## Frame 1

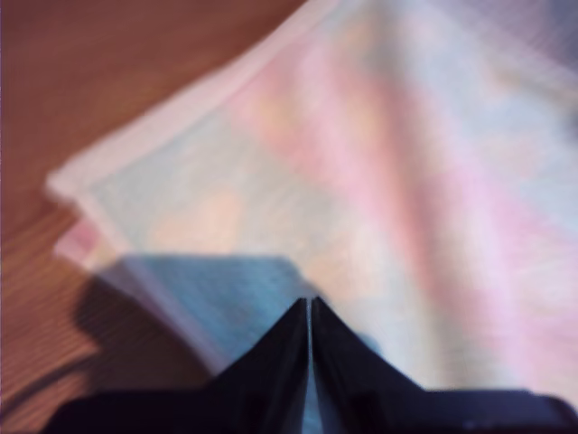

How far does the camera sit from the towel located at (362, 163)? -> approximately 7.8 inches
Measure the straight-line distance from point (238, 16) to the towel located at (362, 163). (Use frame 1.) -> approximately 4.7 inches
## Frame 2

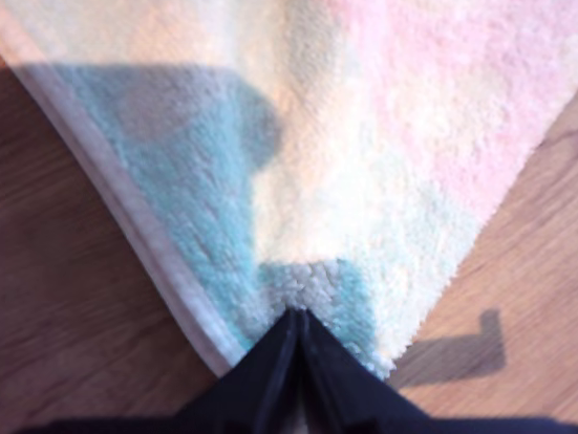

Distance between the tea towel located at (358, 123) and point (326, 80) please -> approximately 0.6 inches
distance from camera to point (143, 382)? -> approximately 4.6 inches
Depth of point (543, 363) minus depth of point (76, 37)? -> approximately 1.0 inches
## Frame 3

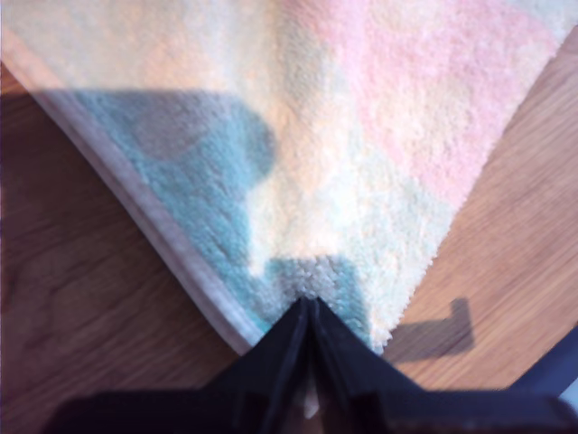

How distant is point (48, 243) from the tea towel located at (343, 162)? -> approximately 3.7 inches
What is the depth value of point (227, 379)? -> approximately 3.3 inches
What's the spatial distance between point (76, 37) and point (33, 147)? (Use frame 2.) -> approximately 1.1 inches
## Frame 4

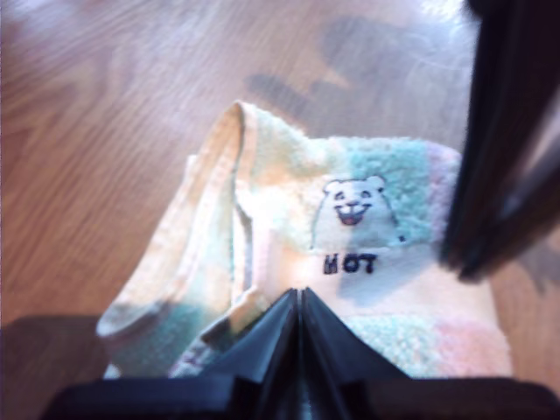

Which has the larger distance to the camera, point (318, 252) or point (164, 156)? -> point (164, 156)
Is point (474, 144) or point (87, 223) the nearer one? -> point (474, 144)
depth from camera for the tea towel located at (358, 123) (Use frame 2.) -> approximately 5.0 inches
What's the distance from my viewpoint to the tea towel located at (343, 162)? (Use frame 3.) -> approximately 5.3 inches
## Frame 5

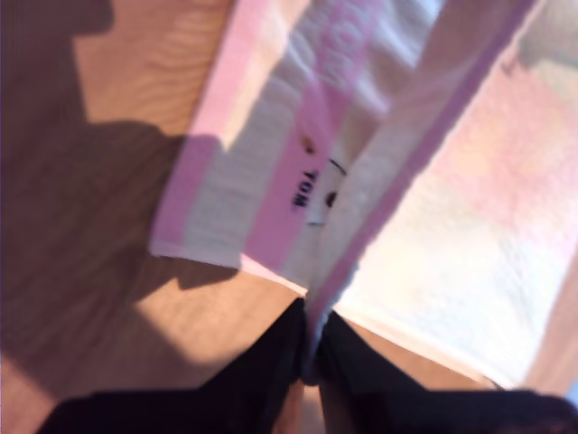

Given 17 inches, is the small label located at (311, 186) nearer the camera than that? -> yes
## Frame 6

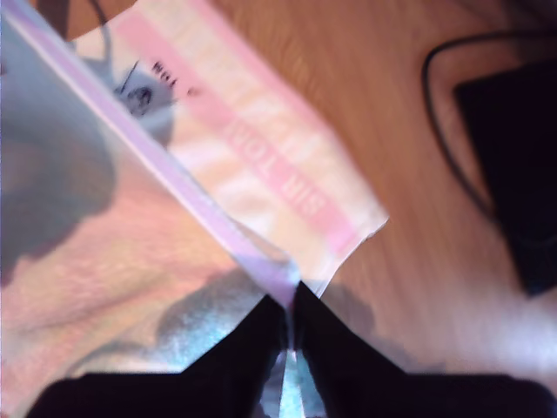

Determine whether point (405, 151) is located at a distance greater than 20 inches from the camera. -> no
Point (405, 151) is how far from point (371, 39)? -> approximately 3.6 inches
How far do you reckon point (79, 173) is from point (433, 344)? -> approximately 10.4 inches
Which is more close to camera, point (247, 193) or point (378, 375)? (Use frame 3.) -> point (378, 375)
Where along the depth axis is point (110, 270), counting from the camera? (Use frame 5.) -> approximately 6.9 inches
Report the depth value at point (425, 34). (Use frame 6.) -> approximately 12.8 inches
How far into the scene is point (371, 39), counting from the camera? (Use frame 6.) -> approximately 12.2 inches
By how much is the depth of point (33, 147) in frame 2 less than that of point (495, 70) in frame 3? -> 1.5 inches
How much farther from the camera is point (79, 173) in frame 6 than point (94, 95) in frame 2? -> 4.2 inches
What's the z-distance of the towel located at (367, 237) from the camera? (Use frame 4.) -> approximately 6.2 inches
